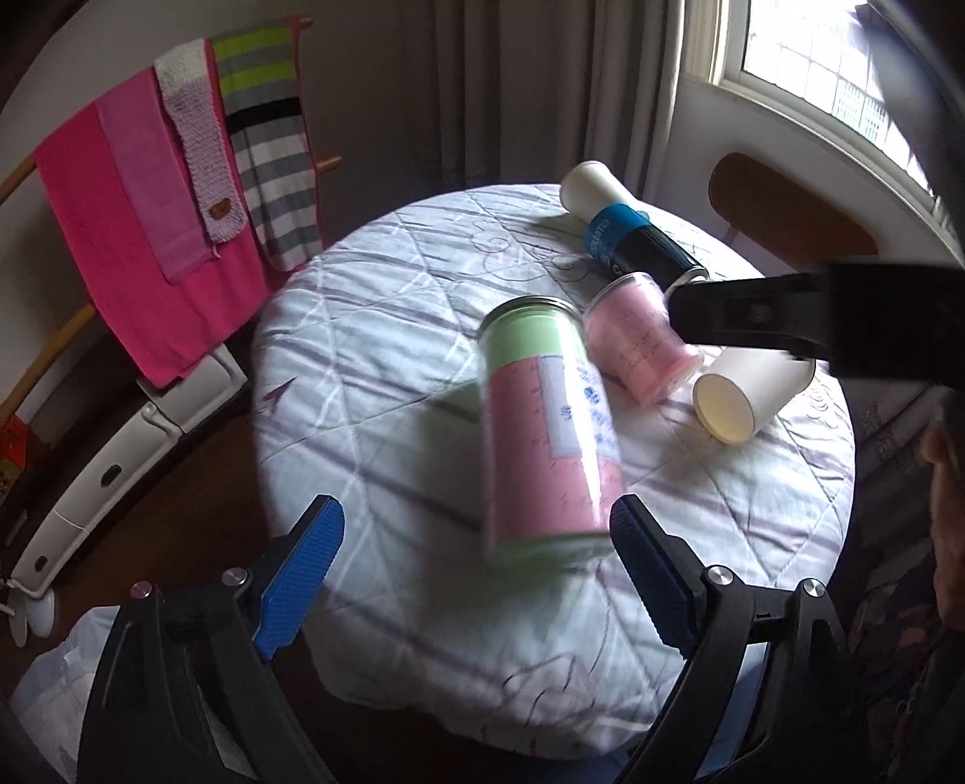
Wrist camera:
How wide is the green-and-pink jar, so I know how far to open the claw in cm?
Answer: 5.9 centimetres
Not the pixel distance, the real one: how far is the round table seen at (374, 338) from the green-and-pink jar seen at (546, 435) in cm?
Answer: 16.7 centimetres
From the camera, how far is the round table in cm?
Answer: 26.7 centimetres
